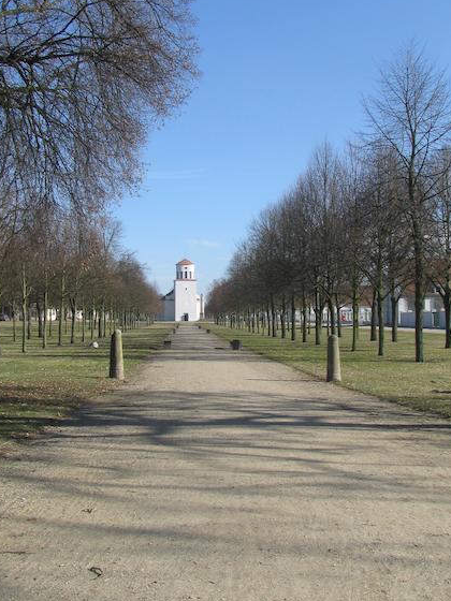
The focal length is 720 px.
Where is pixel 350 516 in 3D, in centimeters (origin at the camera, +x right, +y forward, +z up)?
(97, 558, -167)

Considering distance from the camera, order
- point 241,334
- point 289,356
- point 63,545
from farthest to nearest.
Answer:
point 241,334 → point 289,356 → point 63,545

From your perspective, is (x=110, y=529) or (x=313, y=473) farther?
(x=313, y=473)

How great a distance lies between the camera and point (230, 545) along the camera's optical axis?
4.88m

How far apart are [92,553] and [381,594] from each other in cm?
191

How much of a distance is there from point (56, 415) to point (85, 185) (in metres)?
3.70

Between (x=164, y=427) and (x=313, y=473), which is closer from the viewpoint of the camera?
(x=313, y=473)

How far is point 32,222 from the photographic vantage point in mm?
11022

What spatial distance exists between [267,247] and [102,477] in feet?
129

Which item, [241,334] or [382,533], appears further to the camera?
[241,334]

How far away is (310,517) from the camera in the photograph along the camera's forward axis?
555cm

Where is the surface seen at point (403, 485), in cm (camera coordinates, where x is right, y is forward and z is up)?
(164, 664, -170)

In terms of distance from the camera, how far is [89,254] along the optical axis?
3105 cm

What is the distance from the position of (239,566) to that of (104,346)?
37986 millimetres

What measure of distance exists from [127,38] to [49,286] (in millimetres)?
31502

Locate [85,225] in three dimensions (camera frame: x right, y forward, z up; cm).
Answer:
(-225, 1143, 120)

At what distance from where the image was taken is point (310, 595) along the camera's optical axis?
13.2ft

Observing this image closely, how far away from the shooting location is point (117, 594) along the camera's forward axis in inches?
160

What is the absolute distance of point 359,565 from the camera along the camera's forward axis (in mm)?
4519

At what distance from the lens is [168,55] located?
976 cm

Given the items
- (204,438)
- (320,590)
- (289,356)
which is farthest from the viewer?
(289,356)

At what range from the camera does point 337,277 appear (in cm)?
3529

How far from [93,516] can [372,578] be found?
2.37 m
